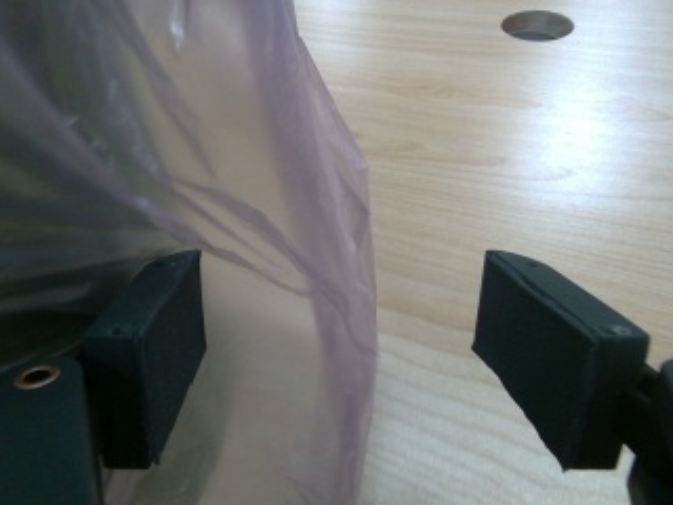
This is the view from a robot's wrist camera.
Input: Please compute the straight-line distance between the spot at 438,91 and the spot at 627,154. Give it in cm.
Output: It comes to 11.7 cm.
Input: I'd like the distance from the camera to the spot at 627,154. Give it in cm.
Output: Roughly 25.6 cm.
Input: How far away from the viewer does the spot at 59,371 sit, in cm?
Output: 6.4 cm, roughly.
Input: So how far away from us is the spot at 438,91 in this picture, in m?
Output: Somewhere near 0.309 m.
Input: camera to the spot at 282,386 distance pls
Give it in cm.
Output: About 18.6 cm from the camera.
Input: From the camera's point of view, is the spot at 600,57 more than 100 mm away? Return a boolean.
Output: True
